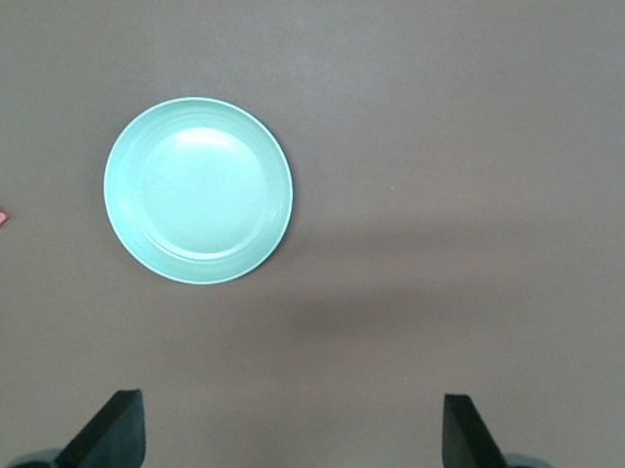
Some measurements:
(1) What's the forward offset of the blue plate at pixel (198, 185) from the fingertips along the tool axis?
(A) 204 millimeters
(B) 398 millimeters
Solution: B
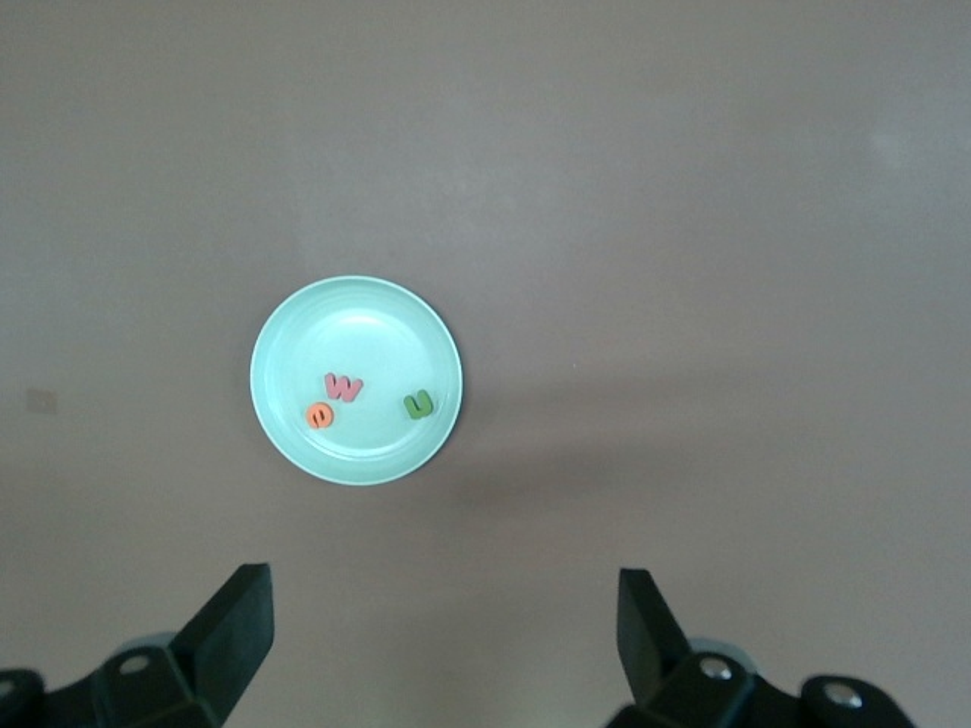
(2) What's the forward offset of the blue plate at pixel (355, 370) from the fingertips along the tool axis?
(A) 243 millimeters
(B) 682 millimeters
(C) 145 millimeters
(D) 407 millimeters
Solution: D
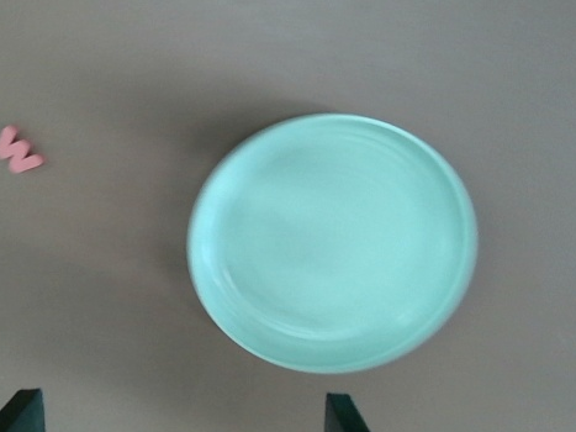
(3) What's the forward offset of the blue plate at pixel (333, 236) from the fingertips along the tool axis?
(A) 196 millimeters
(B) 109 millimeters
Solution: A
